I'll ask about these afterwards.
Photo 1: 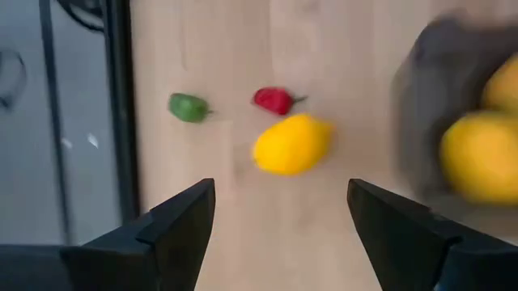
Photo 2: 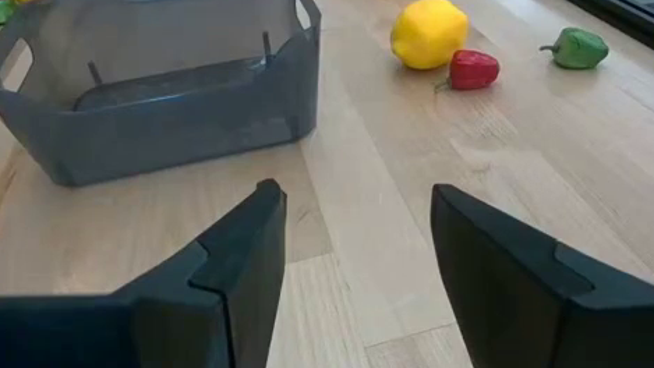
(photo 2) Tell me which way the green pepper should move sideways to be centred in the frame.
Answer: left
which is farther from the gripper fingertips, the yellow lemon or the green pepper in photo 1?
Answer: the green pepper
